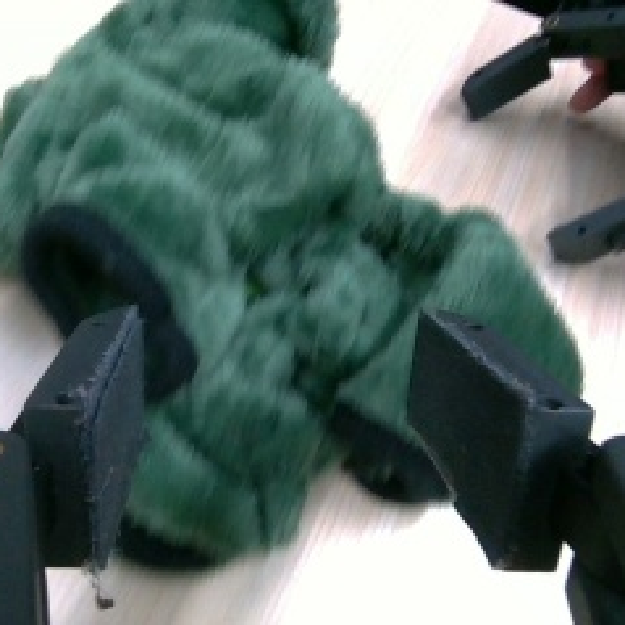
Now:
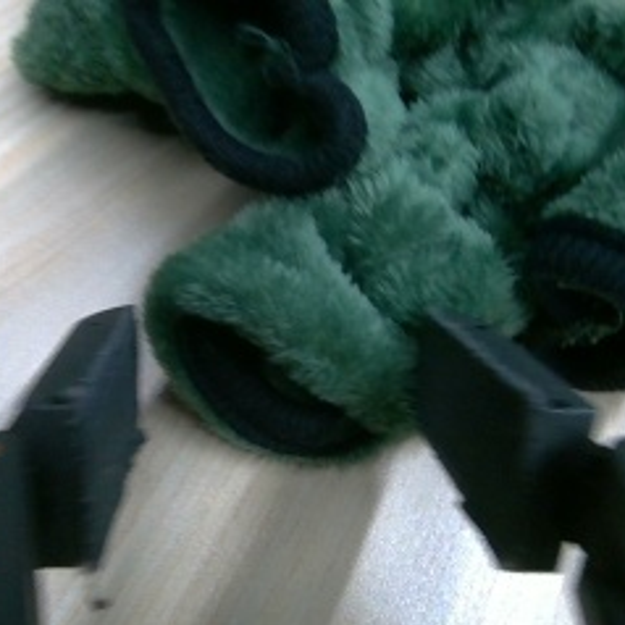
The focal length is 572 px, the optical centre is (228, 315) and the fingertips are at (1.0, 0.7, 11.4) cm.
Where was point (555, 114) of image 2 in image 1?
[341, 323]
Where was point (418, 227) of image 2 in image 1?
[242, 414]
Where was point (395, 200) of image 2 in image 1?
[223, 397]
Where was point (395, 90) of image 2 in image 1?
[238, 293]
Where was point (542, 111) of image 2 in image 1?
[332, 322]
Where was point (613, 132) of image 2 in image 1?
[390, 322]
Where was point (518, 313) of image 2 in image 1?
[338, 451]
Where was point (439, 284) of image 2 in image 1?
[263, 451]
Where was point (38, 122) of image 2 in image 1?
out of view
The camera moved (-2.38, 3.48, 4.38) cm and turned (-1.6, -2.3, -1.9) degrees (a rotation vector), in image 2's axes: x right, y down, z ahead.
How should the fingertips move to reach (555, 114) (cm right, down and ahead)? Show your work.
Match in image 1: (341, 323)
Lens distortion: small
With the camera's turn undone = (341, 323) rotated by (1.6, 2.3, 1.9) degrees = (365, 311)
Parallax in y = 311 - 114 = 197 px
Pixels from centre = 311 - 315 = -4 px
Depth = (focal length * move down - pixels from centre * move ahead) / parallax = (572 * 3.48 - (-4) * 4.38) / 197 = (1990.56 - (-17.52)) / 197 = 2008.08 / 197 = 10.2 cm
Right of the camera = (x - centre x) * depth / focal length = (555 - 228) * 10.2 / 572 = 5.8 cm
Down from the camera = (y - centre y) * depth / focal length = (114 - 315) * 10.2 / 572 = -3.6 cm
From the fingertips = (right, down, depth) - fingertips = (5.8, -3.6, 10.2) - (1.0, 0.7, 11.4) = (4.8, -4.3, -1.2) cm
Would the fingertips close on that exact spot? no
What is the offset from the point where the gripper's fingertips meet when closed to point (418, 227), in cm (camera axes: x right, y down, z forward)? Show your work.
Match in image 1: (242, 414)
Lens distortion: small
With the camera's turn undone = (242, 414) rotated by (1.6, 2.3, 1.9) degrees = (262, 399)
Parallax in y = 399 - 227 = 172 px
Pixels from centre = 399 - 315 = 84 px
Depth = (focal length * move down - pixels from centre * move ahead) / parallax = (572 * 3.48 - 84 * 4.38) / 172 = (1990.56 - 367.92) / 172 = 1622.64 / 172 = 9.4 cm
Right of the camera = (x - centre x) * depth / focal length = (418 - 228) * 9.4 / 572 = 3.1 cm
Down from the camera = (y - centre y) * depth / focal length = (227 - 315) * 9.4 / 572 = -1.4 cm
From the fingertips = (right, down, depth) - fingertips = (3.1, -1.4, 9.4) - (1.0, 0.7, 11.4) = (2.1, -2.1, -2.0) cm
Would the fingertips close on that exact spot? no
